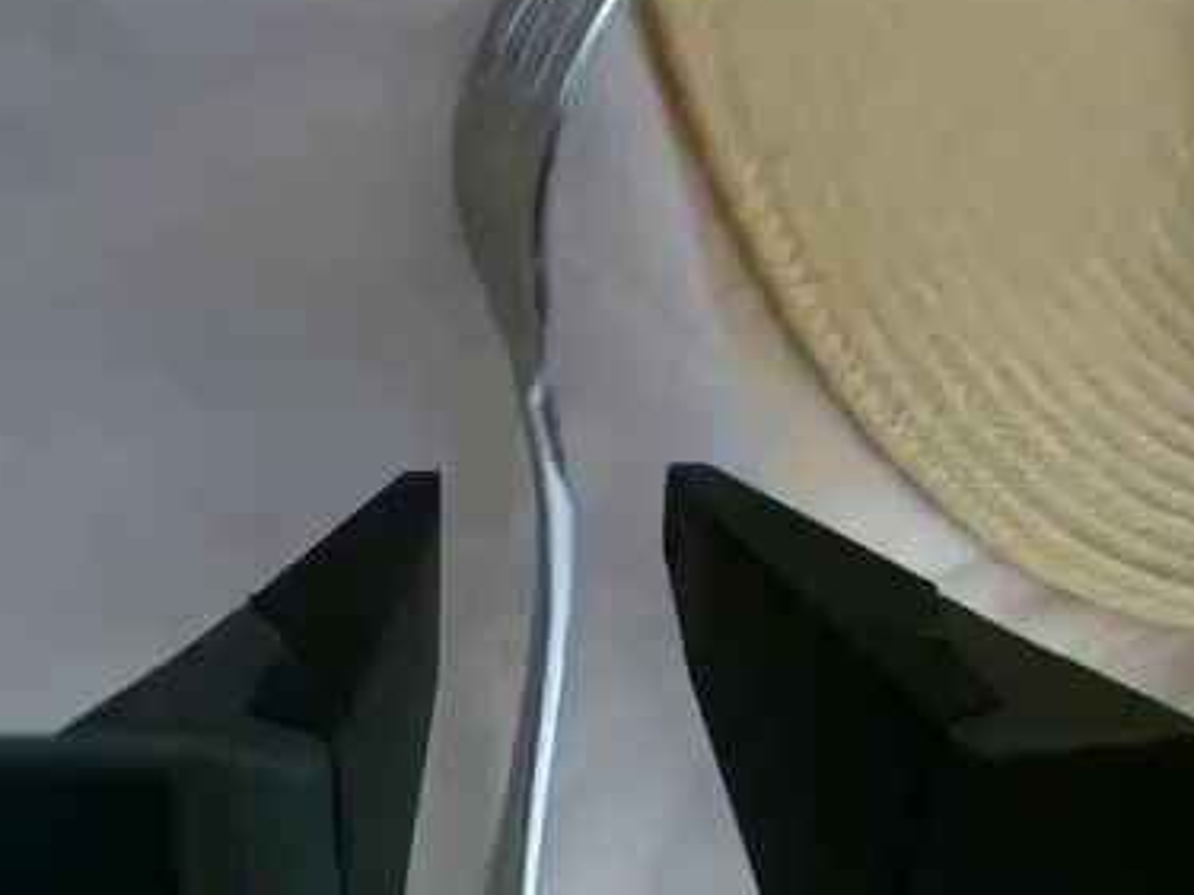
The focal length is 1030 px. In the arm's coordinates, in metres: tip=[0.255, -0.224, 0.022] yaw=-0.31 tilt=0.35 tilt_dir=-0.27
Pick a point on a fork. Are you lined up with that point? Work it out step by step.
Fork: at (523, 323)
Where the gripper would land: (466, 406)
Error right in the picture ≈ 0.008 m
Error up in the picture ≈ 0.010 m
Picture right, in the arm's axes = (cos(yaw), sin(yaw)) = (cos(-0.31), sin(-0.31)) = (0.952, -0.305)
Picture up, in the arm's axes = (-sin(yaw), cos(yaw)) = (0.305, 0.952)
Move = error right · picture right + error up · picture up = 0.008 · (0.952, -0.305) + 0.010 · (0.305, 0.952) = (0.011, 0.007) m
New position = tip + move = (0.255, -0.224) + (0.011, 0.007) = (0.266, -0.217) m
Length of the move = √(0.011² + 0.007²) = 0.013 m
Lined up (within 0.02 m)? 0.013 < 0.02, so yes
